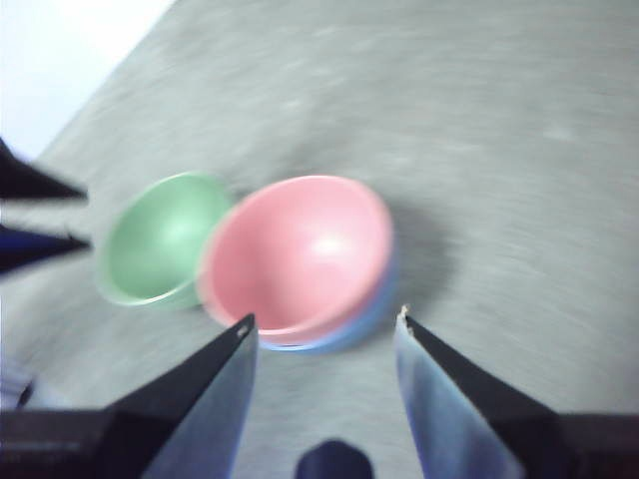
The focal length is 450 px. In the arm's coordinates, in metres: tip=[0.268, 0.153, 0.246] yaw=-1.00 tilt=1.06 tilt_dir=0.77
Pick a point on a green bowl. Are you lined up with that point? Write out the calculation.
Green bowl: pixel (165, 238)
Spot straight below the gripper: (434, 474)
Offset right in the picture ≈ -0.260 m
Offset up in the picture ≈ 0.243 m
Picture right, in the arm's axes = (cos(yaw), sin(yaw)) = (cos(-1.00), sin(-1.00)) = (0.540, -0.841)
Picture up, in the arm's axes = (-sin(yaw), cos(yaw)) = (0.841, 0.540)
Move = offset right × picture right + offset up × picture up = -0.260 × (0.540, -0.841) + 0.243 × (0.841, 0.540) = (0.064, 0.350) m
New position = tip + move = (0.268, 0.153) + (0.064, 0.350) = (0.332, 0.503) m
Length of the move = √(0.064² + 0.350²) = 0.356 m
Lined up (within 0.02 m)? 0.356 ≥ 0.02, so no
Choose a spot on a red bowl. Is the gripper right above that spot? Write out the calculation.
Red bowl: pixel (301, 253)
Spot straight below the gripper: (434, 474)
Offset right in the picture ≈ -0.093 m
Offset up in the picture ≈ 0.180 m
Picture right, in the arm's axes = (cos(yaw), sin(yaw)) = (cos(-1.00), sin(-1.00)) = (0.540, -0.841)
Picture up, in the arm's axes = (-sin(yaw), cos(yaw)) = (0.841, 0.540)
Move = offset right × picture right + offset up × picture up = -0.093 × (0.540, -0.841) + 0.180 × (0.841, 0.540) = (0.101, 0.175) m
New position = tip + move = (0.268, 0.153) + (0.101, 0.175) = (0.369, 0.328) m
Length of the move = √(0.101² + 0.175²) = 0.202 m
Lined up (within 0.02 m)? 0.202 ≥ 0.02, so no
